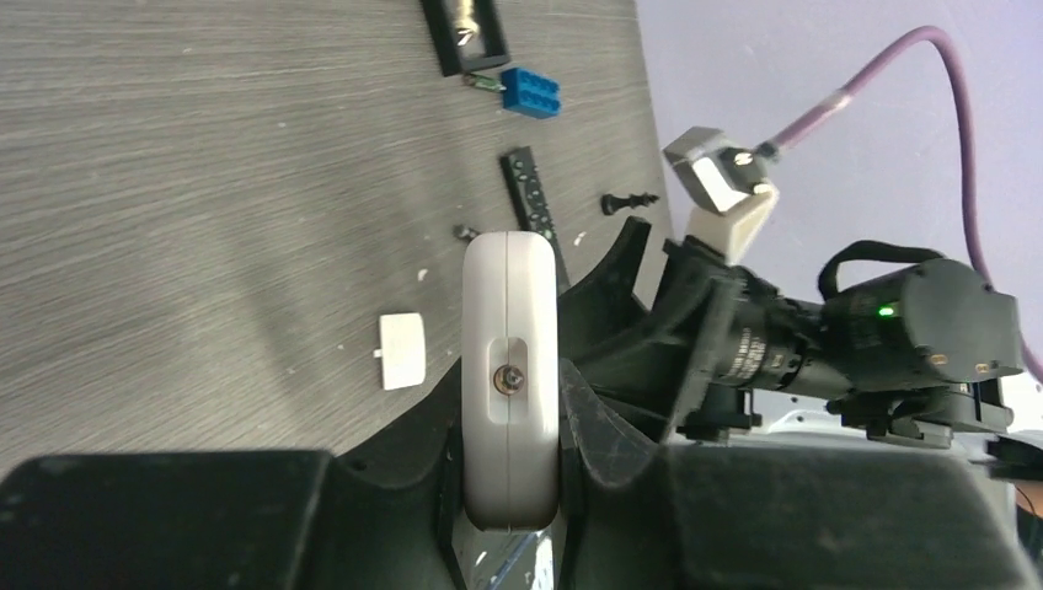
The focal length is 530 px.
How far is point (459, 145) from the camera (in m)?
0.41
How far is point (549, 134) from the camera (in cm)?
52.3
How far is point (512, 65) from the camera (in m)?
0.48
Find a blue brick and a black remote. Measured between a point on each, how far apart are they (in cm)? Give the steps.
Blue brick: pixel (530, 95), depth ≈ 45.7 cm
Black remote: pixel (515, 162), depth ≈ 45.3 cm
Offset across the image ≈ 6.1 cm
Depth offset = 45.7 − 45.3 = 0.4 cm
Straight-line distance = √(offset across the image² + depth offset²) = √(6.1² + 0.4²) = 6.1 cm
